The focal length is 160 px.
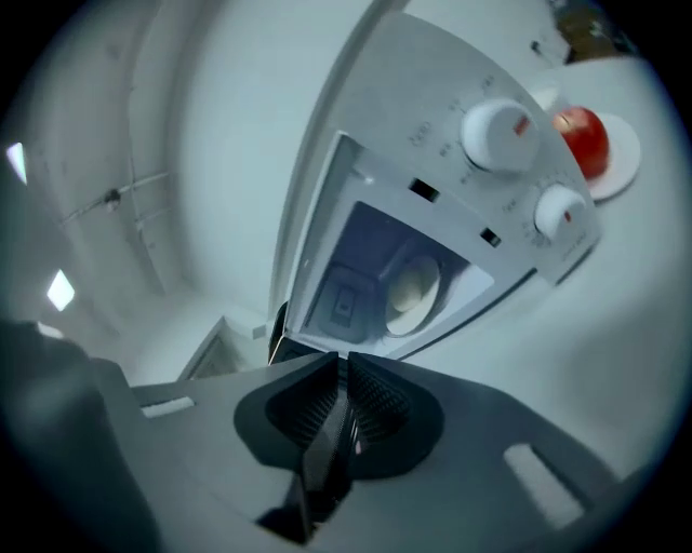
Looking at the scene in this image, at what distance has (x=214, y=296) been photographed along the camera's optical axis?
85.07 inches

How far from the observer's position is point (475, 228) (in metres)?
0.12

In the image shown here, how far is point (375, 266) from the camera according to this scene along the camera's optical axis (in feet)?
1.69

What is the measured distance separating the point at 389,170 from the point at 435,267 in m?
0.20

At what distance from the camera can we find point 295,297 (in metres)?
0.23

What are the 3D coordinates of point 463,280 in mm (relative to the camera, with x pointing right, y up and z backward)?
(168, -8, -201)

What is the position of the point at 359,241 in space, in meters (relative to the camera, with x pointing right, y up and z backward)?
(0.043, 0.099, -0.470)

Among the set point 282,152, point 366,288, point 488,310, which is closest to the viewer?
point 488,310

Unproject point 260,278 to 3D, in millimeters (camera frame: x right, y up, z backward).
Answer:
(-951, -35, -1709)

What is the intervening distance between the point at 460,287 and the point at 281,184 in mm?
1261

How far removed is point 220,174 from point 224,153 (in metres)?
0.18

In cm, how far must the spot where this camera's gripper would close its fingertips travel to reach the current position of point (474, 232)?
15.4

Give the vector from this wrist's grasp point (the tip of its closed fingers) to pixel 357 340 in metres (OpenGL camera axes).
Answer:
(0.036, -0.101, -0.257)

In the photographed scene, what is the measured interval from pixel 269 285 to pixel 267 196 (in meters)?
1.00

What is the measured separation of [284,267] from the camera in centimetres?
171.6

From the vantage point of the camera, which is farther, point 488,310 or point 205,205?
point 205,205

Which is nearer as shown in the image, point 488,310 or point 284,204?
point 488,310

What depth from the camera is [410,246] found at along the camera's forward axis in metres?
0.40

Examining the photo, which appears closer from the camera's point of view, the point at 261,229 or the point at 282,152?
the point at 282,152

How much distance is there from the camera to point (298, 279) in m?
0.21

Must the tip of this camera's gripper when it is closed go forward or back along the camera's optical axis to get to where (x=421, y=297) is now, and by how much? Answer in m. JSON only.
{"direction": "forward", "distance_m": 0.154}

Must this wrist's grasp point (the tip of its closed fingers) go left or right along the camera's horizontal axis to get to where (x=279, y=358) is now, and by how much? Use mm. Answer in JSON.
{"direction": "left", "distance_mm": 119}

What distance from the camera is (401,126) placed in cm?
6.5

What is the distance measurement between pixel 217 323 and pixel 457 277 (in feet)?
9.26

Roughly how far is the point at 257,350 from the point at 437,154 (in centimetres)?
399.4

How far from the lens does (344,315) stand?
1.411 ft

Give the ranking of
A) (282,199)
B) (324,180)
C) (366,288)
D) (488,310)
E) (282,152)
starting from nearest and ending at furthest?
(324,180) → (488,310) → (366,288) → (282,152) → (282,199)
